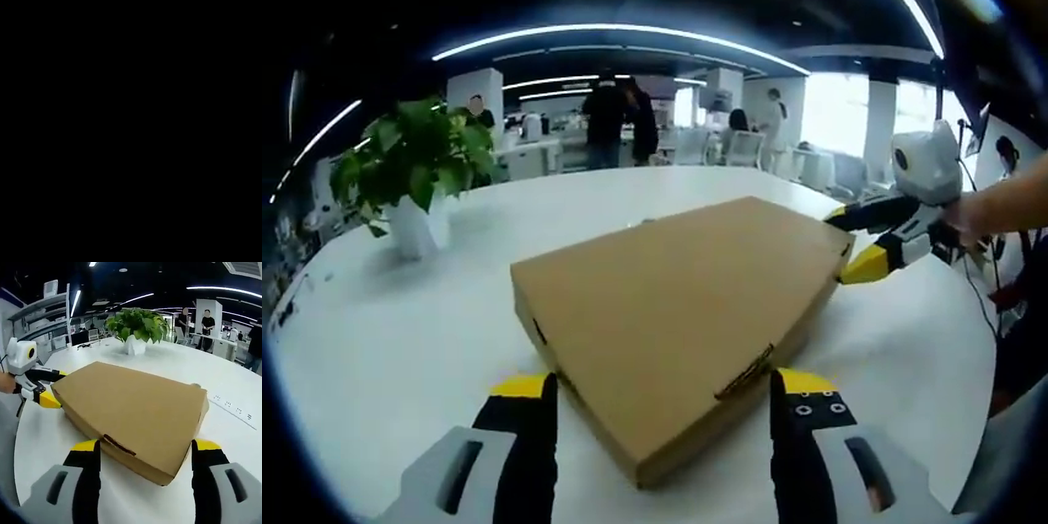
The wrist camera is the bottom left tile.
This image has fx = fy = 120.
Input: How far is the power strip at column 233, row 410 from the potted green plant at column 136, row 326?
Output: 22.5 in
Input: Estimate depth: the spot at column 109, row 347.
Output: 37.7 in
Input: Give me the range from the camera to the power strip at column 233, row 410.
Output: 8.8 in
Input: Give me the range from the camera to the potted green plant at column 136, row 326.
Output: 21.0 in
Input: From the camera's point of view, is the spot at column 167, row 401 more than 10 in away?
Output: no
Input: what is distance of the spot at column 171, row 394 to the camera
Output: 6.3 in
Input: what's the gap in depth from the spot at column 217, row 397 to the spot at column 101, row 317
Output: 203.5 in
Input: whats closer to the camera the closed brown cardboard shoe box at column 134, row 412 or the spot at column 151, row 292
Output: the closed brown cardboard shoe box at column 134, row 412
